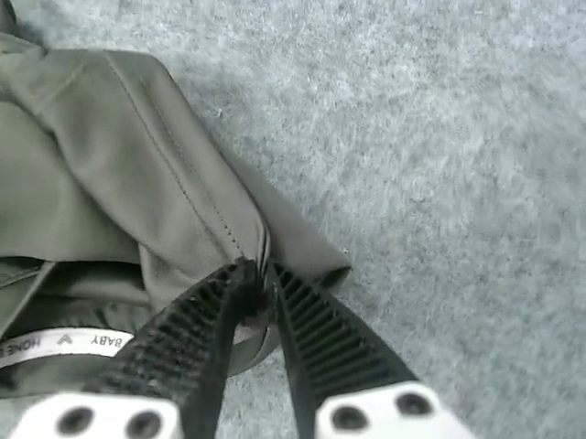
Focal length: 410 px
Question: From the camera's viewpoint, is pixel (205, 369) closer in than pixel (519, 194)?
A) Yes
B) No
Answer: A

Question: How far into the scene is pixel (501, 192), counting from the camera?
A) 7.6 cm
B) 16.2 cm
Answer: B

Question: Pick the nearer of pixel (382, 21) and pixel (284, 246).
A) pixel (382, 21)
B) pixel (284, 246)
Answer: B

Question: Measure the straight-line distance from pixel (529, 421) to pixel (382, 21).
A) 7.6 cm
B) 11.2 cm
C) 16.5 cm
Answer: C

